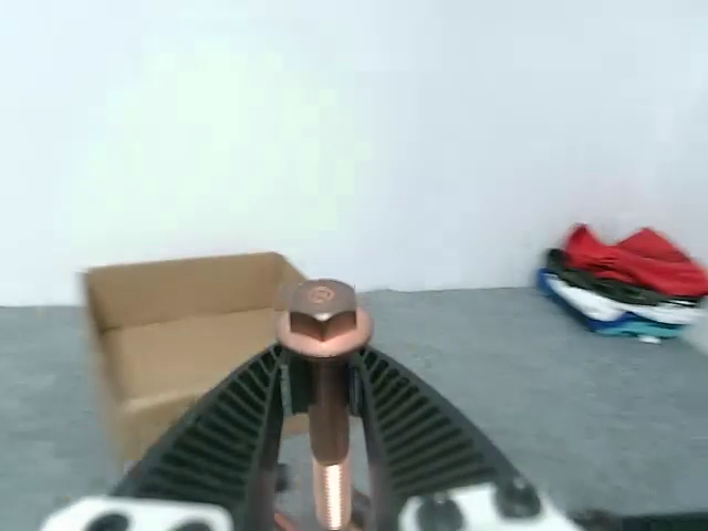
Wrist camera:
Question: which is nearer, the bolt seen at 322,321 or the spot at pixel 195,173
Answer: The bolt seen at 322,321 is closer.

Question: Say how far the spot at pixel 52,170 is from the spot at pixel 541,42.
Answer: 53.3 centimetres

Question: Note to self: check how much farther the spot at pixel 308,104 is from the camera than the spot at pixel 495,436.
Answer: By about 7.1 centimetres.

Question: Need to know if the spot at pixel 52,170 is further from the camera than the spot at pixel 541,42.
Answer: no

